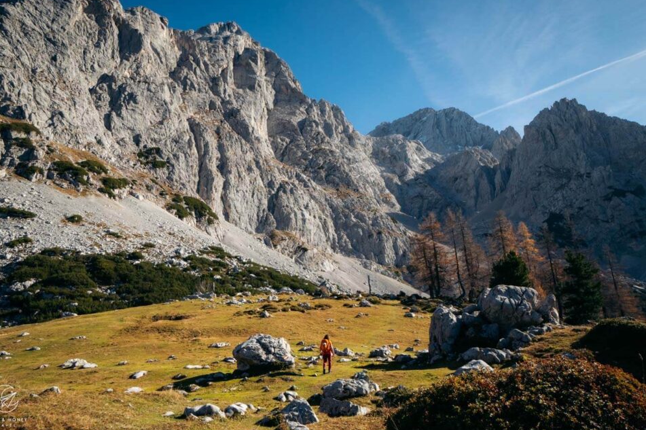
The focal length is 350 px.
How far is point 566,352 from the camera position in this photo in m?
20.8

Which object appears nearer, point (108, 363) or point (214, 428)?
point (214, 428)

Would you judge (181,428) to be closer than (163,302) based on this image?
Yes

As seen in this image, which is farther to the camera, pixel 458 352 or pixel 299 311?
pixel 299 311

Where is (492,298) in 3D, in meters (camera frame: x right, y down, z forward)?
(14.11, 7.00, 29.77)

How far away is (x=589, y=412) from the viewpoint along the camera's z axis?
8459mm

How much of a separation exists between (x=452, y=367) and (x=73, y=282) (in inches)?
2853

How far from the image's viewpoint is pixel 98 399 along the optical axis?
49.4 ft

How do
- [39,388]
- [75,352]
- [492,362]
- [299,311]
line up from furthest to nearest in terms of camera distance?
[299,311] → [75,352] → [492,362] → [39,388]

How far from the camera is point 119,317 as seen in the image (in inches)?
1963

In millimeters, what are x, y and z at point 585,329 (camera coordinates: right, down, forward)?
(19006, 8275, 25980)

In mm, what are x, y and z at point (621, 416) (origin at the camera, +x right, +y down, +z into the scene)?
(6766, 4561, 8166)

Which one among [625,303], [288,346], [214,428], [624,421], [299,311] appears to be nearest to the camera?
[624,421]

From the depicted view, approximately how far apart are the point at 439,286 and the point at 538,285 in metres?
19.8

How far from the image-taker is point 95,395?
16186 millimetres

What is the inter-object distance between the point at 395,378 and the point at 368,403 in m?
6.36

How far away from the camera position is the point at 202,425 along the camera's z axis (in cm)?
1309

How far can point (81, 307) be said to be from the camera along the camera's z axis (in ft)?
202

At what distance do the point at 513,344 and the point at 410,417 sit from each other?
64.1 ft

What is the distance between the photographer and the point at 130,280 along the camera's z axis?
2958 inches

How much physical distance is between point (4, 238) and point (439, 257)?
9207 centimetres

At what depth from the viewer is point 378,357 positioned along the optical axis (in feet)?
98.5

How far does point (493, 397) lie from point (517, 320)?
75.4ft
